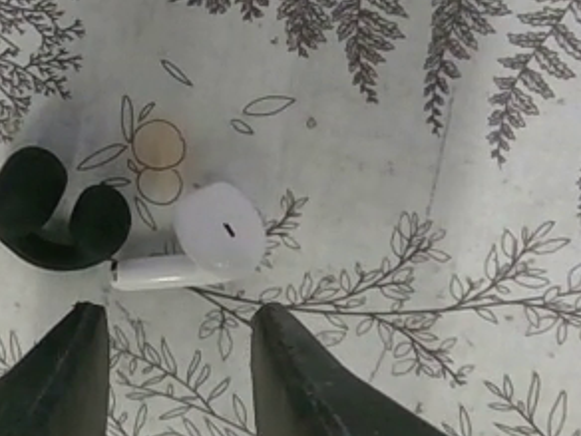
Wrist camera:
Q1. Say whether pixel column 48, row 96 is located less than 9 inches from the camera that shot this.
A1. Yep.

Q2. How far into the scene is pixel column 237, row 6, counting from the camera? (in inches) Round it. Leave out the unit.
A2. 6

Q3. What's the camera depth reading for pixel column 178, row 435? (in inches) Round it. Leave out the unit.
A3. 7

Q4. Checking: how far is pixel column 94, row 0 from my camera right now? (in inches) Round it. Leave out the unit.
A4. 6

Q5. How much distance lies between pixel column 94, row 0 and pixel column 237, row 6, point to point? (in inches) Round it. Leave out the unit.
A5. 1

Q6. Please report the distance between the lens and pixel column 243, row 271. (in inches) Round it. Leave out the unit.
A6. 6

